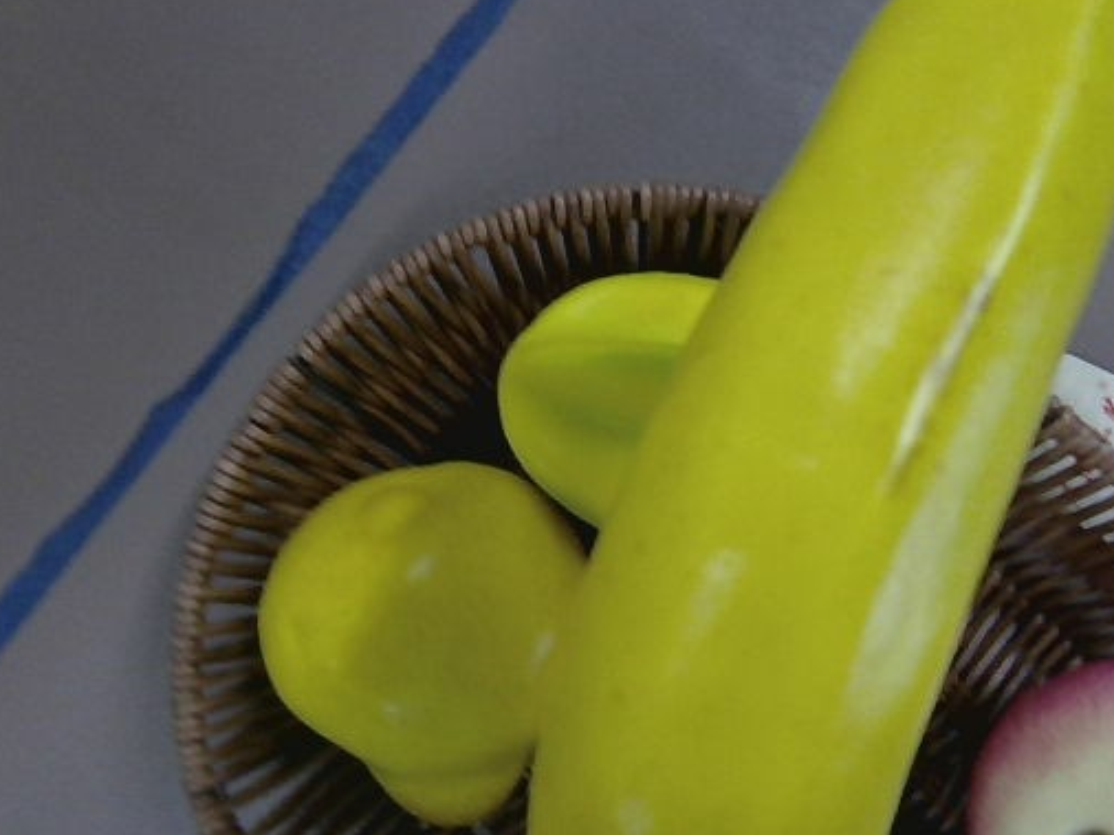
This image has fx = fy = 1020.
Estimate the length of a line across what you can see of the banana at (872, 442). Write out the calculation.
Actual size ≈ 4.1 cm
Edges: (677, 371), (1012, 493)
Size in the image = √((1012 - 677)² + (493 - 371)²) = 357 px
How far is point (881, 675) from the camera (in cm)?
10.9
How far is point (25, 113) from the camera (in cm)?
28.7
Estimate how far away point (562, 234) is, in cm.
25.1
